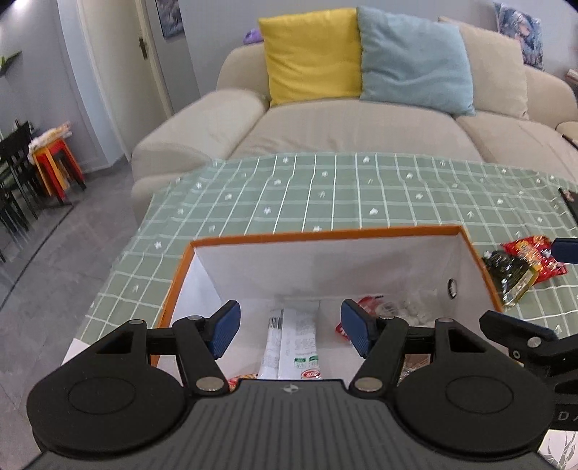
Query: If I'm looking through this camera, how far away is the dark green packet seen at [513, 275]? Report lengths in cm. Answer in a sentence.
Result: The distance from the camera to the dark green packet seen at [513, 275] is 28.6 cm.
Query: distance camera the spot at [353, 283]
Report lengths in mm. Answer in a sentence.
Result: The spot at [353, 283] lies at roughly 312 mm from the camera.
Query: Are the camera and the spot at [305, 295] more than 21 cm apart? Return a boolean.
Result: true
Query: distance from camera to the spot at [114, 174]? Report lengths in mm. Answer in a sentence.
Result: From the viewpoint of this photo, the spot at [114, 174] is 1824 mm away.
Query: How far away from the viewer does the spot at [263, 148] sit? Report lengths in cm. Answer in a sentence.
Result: The camera sees the spot at [263, 148] at a depth of 68.6 cm.
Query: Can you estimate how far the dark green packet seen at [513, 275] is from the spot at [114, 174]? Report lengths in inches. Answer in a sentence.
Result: A string stretched from the spot at [114, 174] to the dark green packet seen at [513, 275] would measure 95.1 in.
